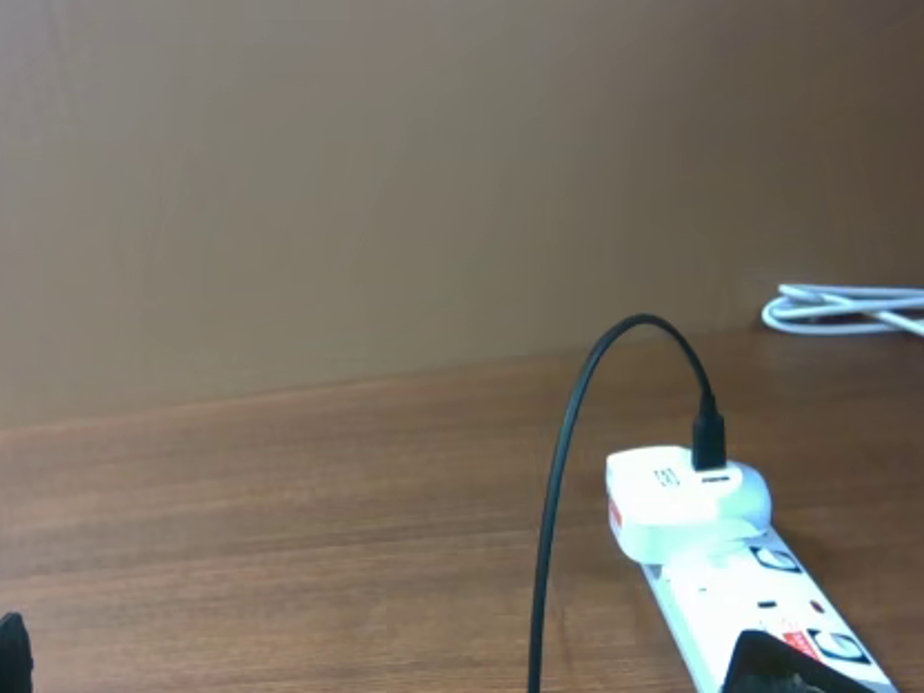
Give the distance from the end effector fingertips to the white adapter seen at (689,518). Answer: It's 0.267 meters.
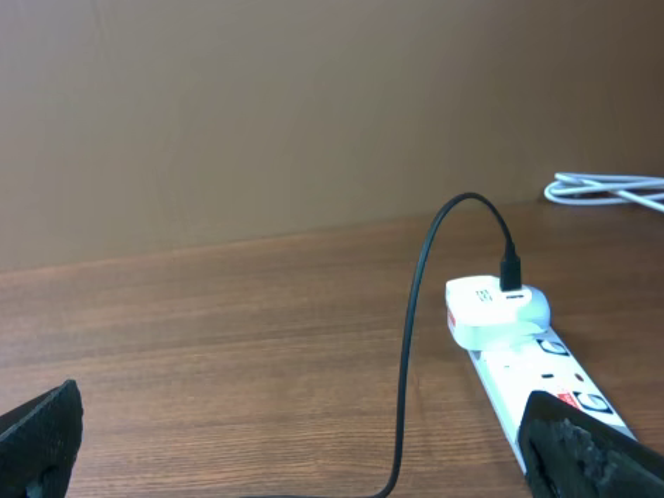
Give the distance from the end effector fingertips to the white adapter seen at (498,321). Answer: It's 0.268 meters.
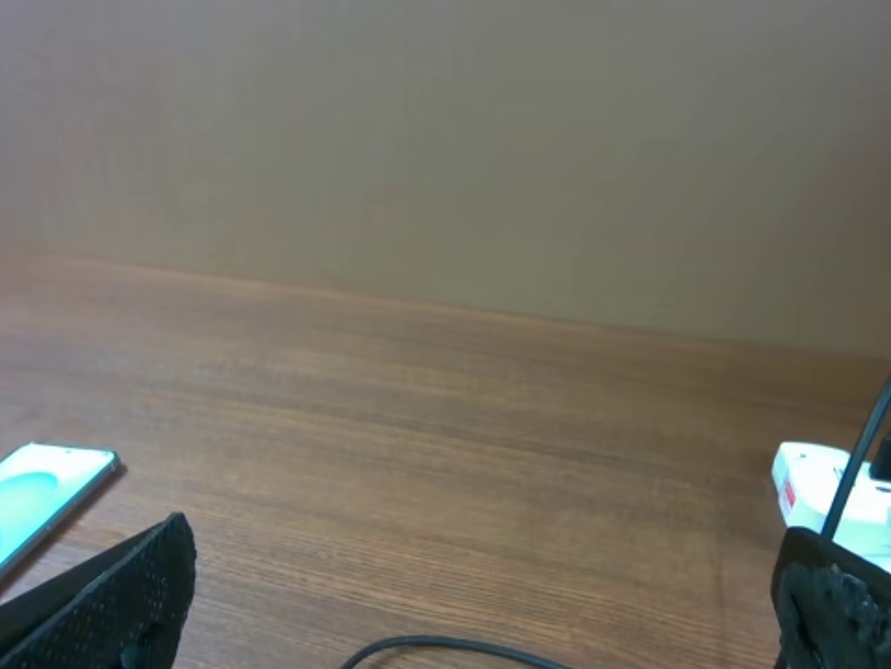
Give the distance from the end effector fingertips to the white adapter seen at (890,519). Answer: It's 0.304 meters.
